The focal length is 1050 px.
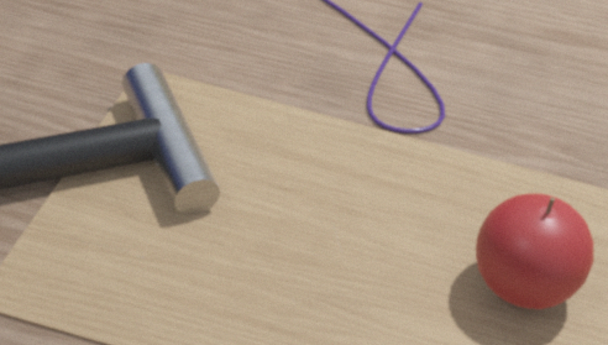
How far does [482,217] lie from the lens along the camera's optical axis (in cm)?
62.3

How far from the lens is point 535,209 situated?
1.794ft

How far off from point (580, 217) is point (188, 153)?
220 millimetres

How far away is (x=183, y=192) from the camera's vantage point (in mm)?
588

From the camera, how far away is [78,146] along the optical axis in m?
0.602

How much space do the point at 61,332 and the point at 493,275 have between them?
0.225m

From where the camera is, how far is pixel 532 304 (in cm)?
55.0

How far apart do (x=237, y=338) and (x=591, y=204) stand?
0.242m

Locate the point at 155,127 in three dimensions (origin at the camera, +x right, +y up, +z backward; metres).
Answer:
(-0.086, 0.026, -0.618)

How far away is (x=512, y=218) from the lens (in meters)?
0.546

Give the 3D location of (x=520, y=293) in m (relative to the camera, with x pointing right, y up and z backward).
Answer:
(0.113, -0.063, -0.544)

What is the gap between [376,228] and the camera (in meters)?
0.608

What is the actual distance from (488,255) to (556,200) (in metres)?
0.047

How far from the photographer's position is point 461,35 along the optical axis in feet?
2.508
